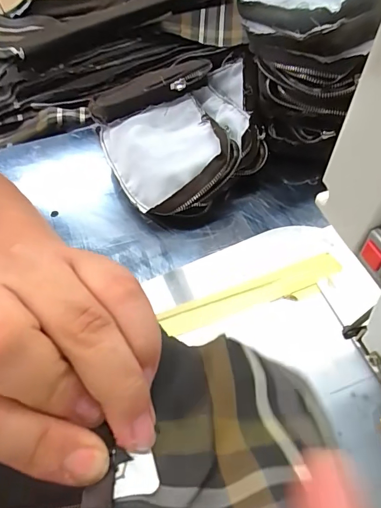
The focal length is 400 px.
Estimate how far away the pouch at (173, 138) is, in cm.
41.3
